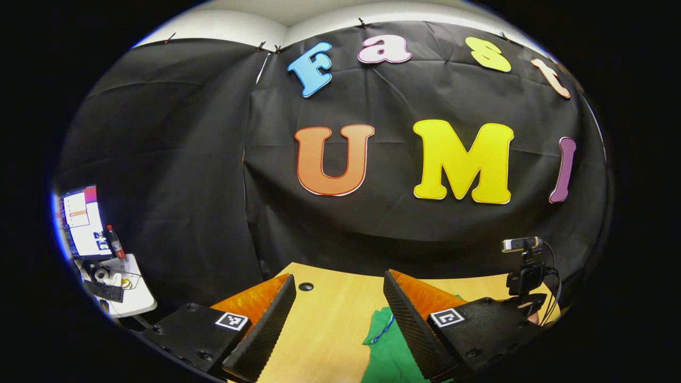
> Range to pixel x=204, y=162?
Maybe 51.6 centimeters.
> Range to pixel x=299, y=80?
Maybe 58.5 centimeters.
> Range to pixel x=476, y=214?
Maybe 42.9 centimeters.
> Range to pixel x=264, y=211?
Maybe 68.8 centimeters.
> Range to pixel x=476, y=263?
Maybe 45.2 centimeters.
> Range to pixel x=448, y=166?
Maybe 44.7 centimeters.
